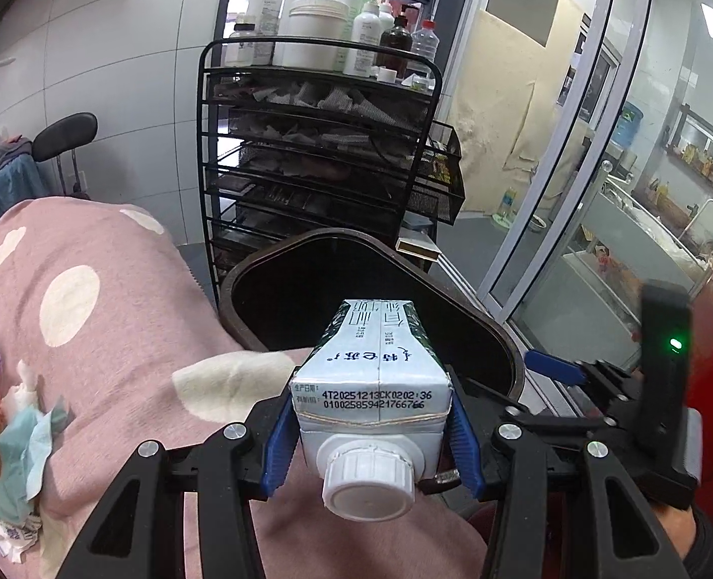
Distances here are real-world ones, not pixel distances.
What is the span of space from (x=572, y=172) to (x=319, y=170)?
86.3 centimetres

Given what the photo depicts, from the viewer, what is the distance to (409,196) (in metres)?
0.54

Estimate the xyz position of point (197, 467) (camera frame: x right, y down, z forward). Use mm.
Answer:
(-43, 46, 64)

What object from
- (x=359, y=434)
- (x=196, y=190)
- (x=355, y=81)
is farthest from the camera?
(x=196, y=190)

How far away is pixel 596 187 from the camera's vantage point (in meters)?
0.73

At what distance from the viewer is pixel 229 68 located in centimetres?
45.6

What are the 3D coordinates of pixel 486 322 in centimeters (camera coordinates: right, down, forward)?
(14.1, 3.6, 31.5)

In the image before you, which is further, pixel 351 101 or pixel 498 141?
pixel 498 141

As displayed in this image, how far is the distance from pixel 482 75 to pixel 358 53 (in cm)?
113.7

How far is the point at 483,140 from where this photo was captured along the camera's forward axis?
1487 millimetres

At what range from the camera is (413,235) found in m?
0.67

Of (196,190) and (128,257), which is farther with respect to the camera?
(196,190)

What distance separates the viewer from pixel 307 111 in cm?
49.4

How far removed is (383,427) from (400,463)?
1.2 cm

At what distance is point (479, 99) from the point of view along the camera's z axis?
1287 mm

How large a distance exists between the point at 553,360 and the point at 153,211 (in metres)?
1.42

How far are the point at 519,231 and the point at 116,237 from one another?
117.8 cm

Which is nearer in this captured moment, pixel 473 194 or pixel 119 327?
pixel 119 327

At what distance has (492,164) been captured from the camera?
164.8cm

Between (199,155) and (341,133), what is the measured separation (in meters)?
0.33

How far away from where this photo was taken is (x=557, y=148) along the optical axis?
797 millimetres

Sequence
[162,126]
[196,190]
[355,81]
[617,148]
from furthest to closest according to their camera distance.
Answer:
1. [196,190]
2. [162,126]
3. [617,148]
4. [355,81]

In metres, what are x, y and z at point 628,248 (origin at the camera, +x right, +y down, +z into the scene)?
(0.855, -0.135, 0.689)
